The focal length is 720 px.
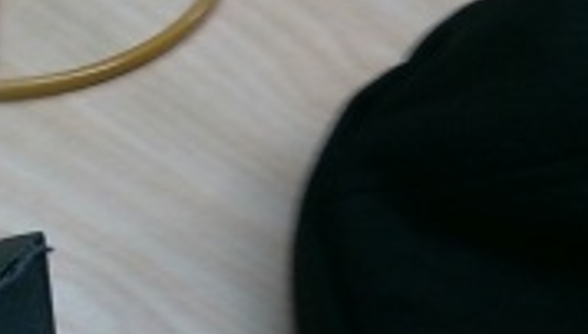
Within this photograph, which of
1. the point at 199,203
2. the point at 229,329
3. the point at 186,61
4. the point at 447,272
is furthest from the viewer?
the point at 186,61

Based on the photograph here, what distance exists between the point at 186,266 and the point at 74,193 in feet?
0.12

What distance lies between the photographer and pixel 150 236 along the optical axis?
0.18 meters

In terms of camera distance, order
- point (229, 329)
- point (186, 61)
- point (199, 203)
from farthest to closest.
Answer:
point (186, 61)
point (199, 203)
point (229, 329)

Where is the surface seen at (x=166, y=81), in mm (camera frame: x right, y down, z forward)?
(-38, -25, 215)

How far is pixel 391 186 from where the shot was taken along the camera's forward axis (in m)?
0.15

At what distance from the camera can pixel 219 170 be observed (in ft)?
0.65

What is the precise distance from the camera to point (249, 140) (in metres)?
0.21

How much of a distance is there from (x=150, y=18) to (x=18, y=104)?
0.05m

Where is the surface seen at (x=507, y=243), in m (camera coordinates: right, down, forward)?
(0.040, 0.014, 0.135)

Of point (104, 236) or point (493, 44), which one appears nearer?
point (493, 44)

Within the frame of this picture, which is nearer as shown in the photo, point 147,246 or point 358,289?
point 358,289

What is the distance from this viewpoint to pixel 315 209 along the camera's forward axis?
0.16 m

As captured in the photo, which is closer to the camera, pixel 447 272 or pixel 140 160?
pixel 447 272

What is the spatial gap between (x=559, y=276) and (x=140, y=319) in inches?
3.69

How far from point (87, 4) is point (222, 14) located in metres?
0.04

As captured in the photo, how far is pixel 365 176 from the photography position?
150 mm

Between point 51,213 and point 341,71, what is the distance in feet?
0.33

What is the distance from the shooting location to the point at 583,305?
0.408 feet

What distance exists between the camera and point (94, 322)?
16.5 cm

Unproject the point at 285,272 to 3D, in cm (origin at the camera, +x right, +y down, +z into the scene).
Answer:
(-0.2, 2.7, 18.3)

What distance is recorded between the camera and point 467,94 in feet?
0.47
